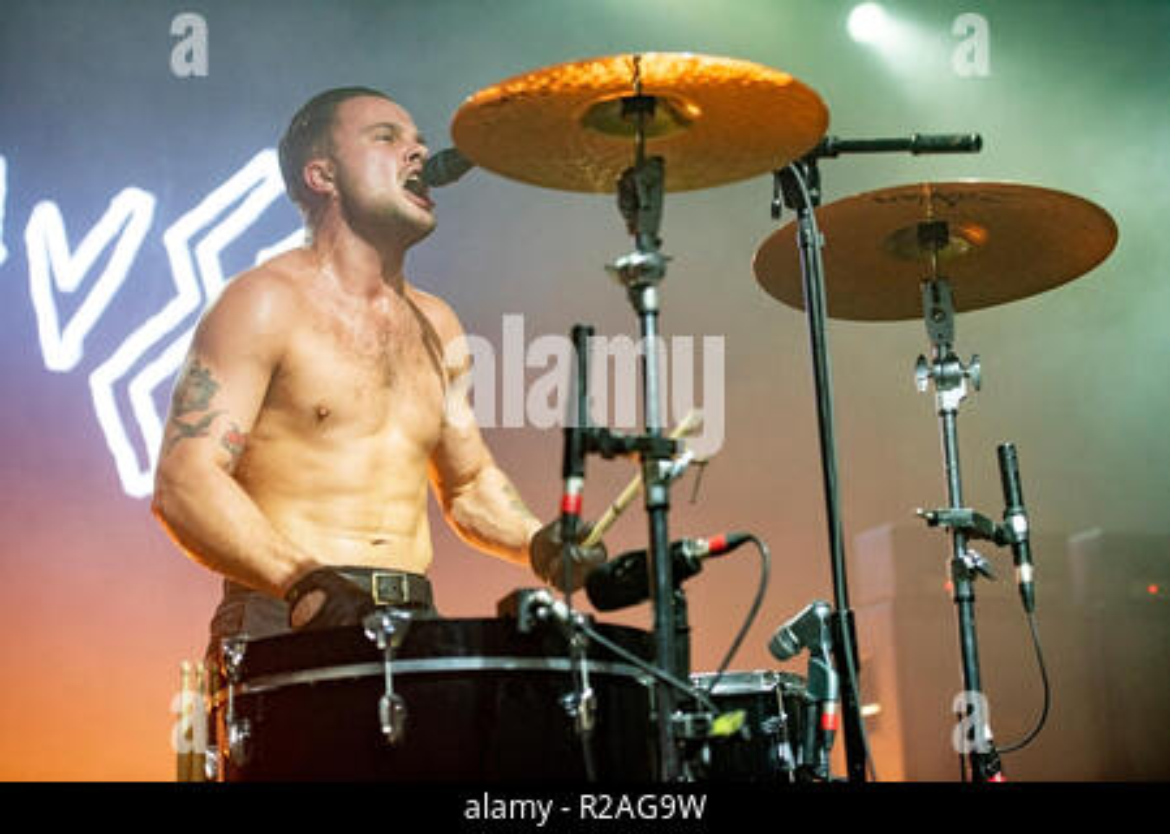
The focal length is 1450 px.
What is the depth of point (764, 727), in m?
3.10
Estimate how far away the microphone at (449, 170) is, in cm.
338.4
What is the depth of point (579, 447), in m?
2.26
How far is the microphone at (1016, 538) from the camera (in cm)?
338.9
